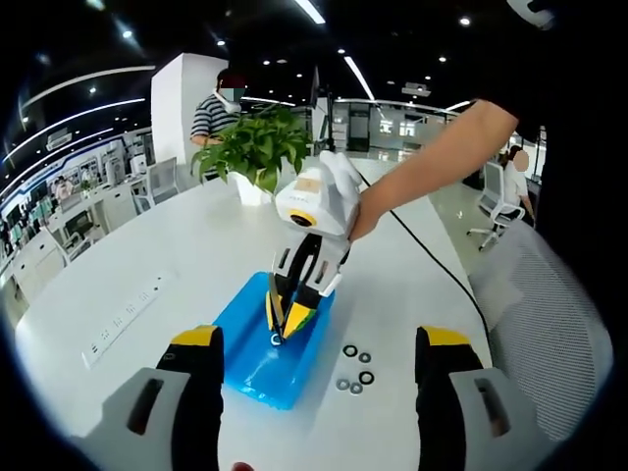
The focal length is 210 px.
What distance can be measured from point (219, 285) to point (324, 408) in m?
0.274

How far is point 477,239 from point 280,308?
250.6 centimetres

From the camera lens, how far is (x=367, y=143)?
18.084ft

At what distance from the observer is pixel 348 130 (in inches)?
217.20

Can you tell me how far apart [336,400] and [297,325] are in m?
0.100

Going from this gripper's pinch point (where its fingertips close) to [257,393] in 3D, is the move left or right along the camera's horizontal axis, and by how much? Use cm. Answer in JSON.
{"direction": "left", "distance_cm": 5.7}

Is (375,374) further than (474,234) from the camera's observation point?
No

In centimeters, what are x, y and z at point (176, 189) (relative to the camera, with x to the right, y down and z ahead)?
(-171.8, -56.2, 204.8)

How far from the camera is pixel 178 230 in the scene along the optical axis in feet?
1.777

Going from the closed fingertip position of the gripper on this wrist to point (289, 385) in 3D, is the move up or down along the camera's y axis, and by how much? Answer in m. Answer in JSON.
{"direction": "down", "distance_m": 0.074}

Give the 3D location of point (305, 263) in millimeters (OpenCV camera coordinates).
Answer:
(-15, 35, 261)

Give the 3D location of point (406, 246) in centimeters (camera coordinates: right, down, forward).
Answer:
(20.4, 2.4, 44.6)

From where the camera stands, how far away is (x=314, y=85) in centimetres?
144.3

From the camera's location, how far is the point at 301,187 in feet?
0.604

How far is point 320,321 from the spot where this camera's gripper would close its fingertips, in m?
0.118

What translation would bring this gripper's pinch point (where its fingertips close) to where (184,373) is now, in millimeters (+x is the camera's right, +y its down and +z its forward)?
(-52, -8, -64)

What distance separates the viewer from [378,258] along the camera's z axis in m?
0.409

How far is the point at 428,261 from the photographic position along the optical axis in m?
0.391

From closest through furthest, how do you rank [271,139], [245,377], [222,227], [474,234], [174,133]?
[245,377] → [271,139] → [222,227] → [474,234] → [174,133]

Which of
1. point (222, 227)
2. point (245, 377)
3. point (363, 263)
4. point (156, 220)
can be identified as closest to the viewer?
point (245, 377)

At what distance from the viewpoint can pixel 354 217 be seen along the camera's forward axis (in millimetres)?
230

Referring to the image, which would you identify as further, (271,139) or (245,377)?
(271,139)

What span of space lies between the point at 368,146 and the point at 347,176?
609.0 cm

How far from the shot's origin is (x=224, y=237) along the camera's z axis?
1.616 ft

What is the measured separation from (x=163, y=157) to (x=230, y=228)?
129.62 inches

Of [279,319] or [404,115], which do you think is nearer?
[279,319]

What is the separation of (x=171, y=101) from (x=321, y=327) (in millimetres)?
3610
